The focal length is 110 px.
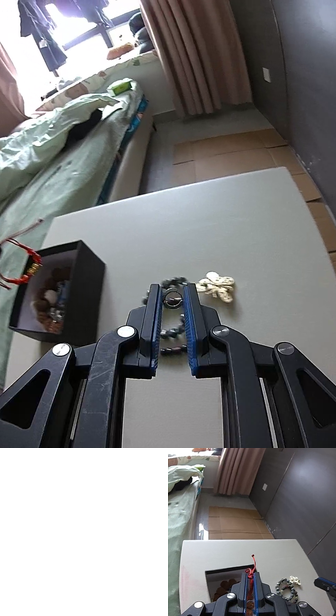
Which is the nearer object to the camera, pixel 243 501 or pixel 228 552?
pixel 228 552

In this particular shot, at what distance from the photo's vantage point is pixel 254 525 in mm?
1210

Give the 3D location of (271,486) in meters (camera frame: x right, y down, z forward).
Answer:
(0.234, -0.571, 1.207)

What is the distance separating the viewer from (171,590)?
0.505 feet

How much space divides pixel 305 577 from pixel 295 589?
0.070 metres

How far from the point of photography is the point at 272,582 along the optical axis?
9.95 inches

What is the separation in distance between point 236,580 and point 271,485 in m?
1.244

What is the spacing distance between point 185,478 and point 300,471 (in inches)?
36.46

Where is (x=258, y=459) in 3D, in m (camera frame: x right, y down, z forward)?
(0.112, -1.116, 1.327)

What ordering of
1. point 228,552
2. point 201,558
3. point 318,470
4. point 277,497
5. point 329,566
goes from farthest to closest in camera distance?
point 277,497 → point 318,470 → point 329,566 → point 228,552 → point 201,558

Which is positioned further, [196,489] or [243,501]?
[243,501]

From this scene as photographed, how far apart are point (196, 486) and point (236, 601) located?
827mm

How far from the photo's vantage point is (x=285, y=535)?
3.233 ft

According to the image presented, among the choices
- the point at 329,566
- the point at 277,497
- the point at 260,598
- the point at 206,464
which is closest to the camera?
the point at 260,598

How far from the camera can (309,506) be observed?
2.414 feet

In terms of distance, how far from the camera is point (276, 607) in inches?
2.33

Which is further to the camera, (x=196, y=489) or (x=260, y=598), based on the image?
(x=196, y=489)

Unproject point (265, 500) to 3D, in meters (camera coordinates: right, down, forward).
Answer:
(0.170, -0.413, 1.330)

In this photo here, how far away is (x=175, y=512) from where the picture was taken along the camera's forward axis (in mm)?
351

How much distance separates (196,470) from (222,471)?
83.3cm

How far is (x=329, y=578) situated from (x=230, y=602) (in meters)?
0.756

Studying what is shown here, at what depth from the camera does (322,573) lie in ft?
1.909

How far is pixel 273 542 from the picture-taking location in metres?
0.379
